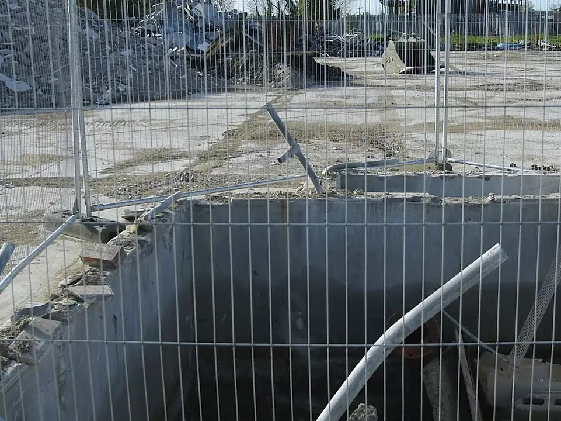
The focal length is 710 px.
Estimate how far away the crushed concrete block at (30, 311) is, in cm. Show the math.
Edge pixels: (12, 314), (50, 307)
True span ~ 22.2 cm
Span in pixels = sqrt((50 - 12)**2 + (314 - 307)**2) = 39 px
Depth = focal length * true span / span in pixels = 710 * 22.2 / 39 = 404.2 cm
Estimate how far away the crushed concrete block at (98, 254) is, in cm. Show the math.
Edge pixels: (81, 254), (119, 258)
True span ~ 26.4 cm
Span in pixels = sqrt((119 - 81)**2 + (258 - 254)**2) = 38 px
Depth = focal length * true span / span in pixels = 710 * 26.4 / 38 = 493.3 cm
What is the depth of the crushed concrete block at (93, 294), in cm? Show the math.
Edge pixels: (68, 292), (113, 292)
True span ~ 28.1 cm
Span in pixels = 113 - 68 = 45 px
Depth = focal length * true span / span in pixels = 710 * 28.1 / 45 = 443.4 cm
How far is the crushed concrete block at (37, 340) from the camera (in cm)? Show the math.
Edge pixels: (53, 320), (19, 362)
True span ~ 29.0 cm
Span in pixels = sqrt((53 - 19)**2 + (362 - 320)**2) = 54 px
Depth = focal length * true span / span in pixels = 710 * 29.0 / 54 = 381.3 cm
